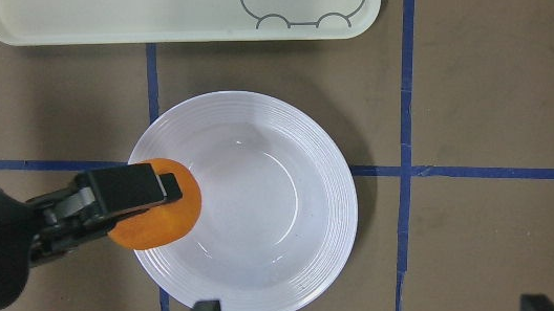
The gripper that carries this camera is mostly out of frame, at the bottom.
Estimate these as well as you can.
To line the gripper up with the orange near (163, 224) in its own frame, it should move 0.138 metres to the left and 0.033 metres down.
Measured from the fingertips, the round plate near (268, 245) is 0.338 metres away.
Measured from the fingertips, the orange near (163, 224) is 0.245 metres away.
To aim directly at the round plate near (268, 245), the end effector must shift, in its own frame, down.
